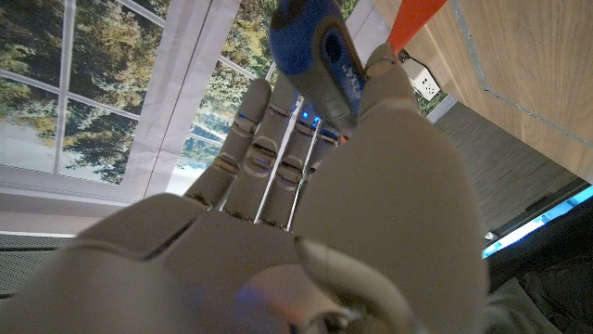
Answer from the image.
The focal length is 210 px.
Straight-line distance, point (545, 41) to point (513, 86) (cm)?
15.1 centimeters
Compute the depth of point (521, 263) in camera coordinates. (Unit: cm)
126.3 centimeters
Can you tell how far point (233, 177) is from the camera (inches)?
4.3 inches
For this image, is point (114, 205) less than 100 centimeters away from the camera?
Yes
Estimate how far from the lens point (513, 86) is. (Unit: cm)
34.8 centimeters
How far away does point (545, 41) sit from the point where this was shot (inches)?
9.0 inches
